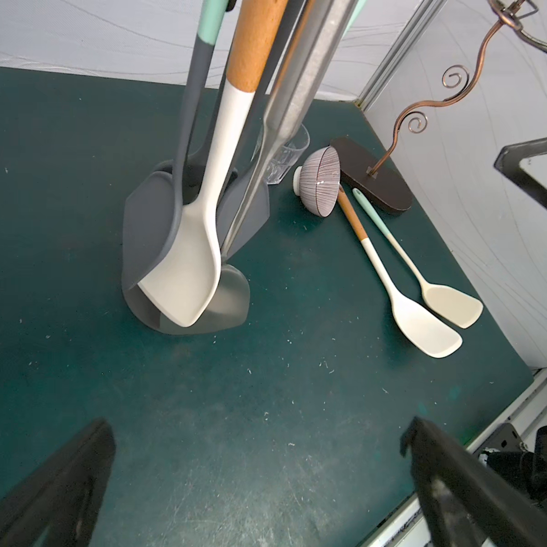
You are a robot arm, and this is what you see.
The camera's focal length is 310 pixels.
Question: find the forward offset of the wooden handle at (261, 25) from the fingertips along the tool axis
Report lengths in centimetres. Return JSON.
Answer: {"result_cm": 10.2}

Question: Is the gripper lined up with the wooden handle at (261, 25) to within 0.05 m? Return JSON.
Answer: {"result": false}

